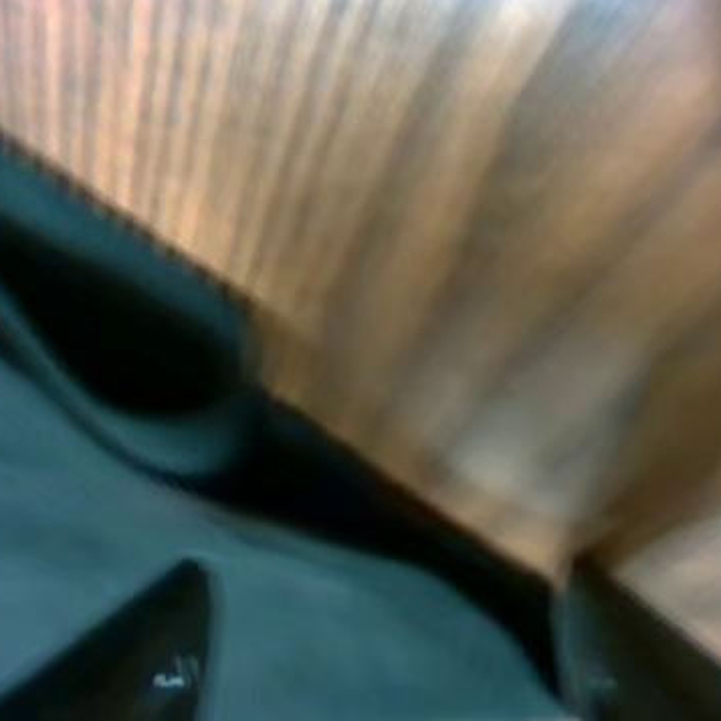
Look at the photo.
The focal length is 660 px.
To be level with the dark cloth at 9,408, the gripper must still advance 0.6 in.
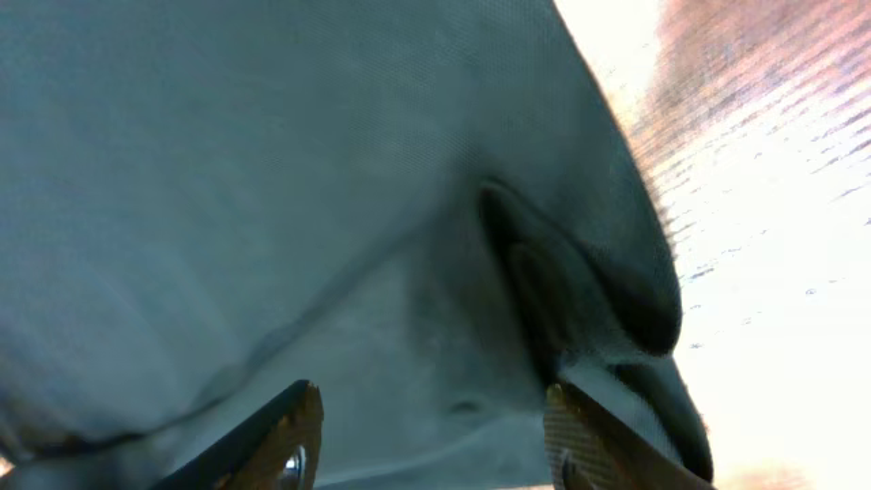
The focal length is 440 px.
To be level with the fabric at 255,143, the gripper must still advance 2.7 in.
